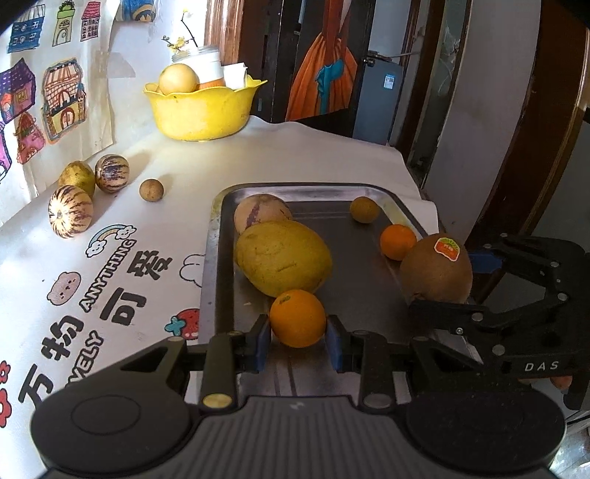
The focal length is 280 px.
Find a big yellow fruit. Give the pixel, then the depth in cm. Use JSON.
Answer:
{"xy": [282, 258], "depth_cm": 16.6}

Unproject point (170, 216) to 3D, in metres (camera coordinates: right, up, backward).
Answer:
(-0.129, 0.040, -0.254)

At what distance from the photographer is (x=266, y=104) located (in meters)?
0.709

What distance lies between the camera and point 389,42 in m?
1.628

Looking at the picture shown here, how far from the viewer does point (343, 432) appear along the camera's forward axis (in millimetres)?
48

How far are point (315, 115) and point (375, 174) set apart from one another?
0.723 metres

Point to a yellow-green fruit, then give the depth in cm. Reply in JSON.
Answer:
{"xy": [76, 178], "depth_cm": 22.5}

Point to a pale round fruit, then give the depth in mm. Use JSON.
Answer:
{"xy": [178, 78], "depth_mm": 294}

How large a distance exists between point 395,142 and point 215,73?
7.257 ft

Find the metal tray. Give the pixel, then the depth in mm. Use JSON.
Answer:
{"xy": [216, 258], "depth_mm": 204}

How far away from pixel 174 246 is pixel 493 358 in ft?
0.803

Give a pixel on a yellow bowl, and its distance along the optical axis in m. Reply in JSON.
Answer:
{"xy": [203, 111], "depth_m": 0.348}

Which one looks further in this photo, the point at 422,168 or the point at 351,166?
the point at 422,168

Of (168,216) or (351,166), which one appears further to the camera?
(351,166)

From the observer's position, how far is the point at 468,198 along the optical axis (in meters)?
1.066

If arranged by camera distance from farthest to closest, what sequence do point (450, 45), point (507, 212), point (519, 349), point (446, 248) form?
1. point (450, 45)
2. point (507, 212)
3. point (446, 248)
4. point (519, 349)

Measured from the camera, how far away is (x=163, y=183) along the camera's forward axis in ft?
0.993

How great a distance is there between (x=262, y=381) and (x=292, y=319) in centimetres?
4.5

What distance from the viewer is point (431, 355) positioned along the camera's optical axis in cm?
8.1

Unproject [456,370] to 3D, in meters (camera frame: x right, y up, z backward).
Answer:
(0.052, -0.037, -0.073)

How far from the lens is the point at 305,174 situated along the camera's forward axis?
1.166ft

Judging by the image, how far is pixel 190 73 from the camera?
302 mm

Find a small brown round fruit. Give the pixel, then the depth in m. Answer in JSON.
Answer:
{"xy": [364, 209], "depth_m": 0.264}
